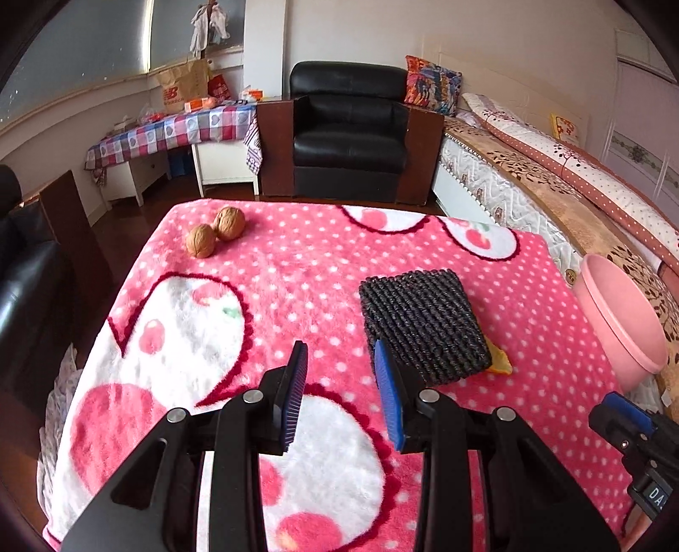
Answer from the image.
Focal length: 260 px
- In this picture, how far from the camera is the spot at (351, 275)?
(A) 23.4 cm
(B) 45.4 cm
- A
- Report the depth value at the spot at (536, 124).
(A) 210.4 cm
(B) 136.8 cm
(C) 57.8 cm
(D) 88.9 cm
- B
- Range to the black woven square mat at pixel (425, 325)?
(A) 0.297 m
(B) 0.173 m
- B
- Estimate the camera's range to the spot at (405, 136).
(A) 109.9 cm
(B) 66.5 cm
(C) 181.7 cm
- A
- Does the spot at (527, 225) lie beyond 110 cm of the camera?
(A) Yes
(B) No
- B
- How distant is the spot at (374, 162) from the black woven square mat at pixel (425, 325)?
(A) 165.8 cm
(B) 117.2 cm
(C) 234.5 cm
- B
